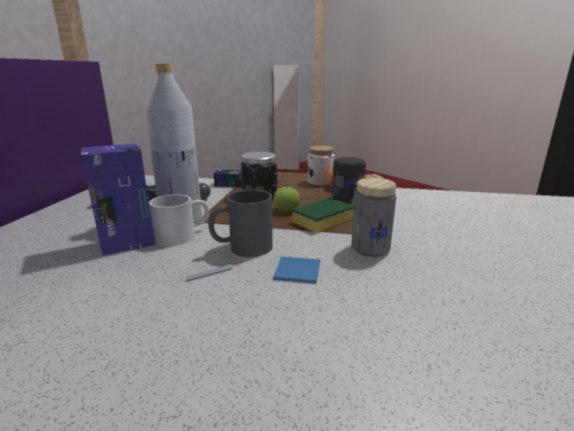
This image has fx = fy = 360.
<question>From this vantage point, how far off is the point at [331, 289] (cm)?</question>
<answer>~53.6 cm</answer>
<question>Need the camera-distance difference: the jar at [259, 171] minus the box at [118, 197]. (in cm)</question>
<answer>~23.6 cm</answer>
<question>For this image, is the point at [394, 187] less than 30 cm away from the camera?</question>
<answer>No</answer>
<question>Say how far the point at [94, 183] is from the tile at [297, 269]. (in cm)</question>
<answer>~35.8 cm</answer>
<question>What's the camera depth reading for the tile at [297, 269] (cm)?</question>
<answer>~57.8 cm</answer>
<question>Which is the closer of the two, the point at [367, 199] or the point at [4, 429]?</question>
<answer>The point at [4, 429]</answer>
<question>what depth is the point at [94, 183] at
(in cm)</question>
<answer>~59.3 cm</answer>
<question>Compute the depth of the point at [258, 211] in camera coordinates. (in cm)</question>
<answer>~60.4 cm</answer>
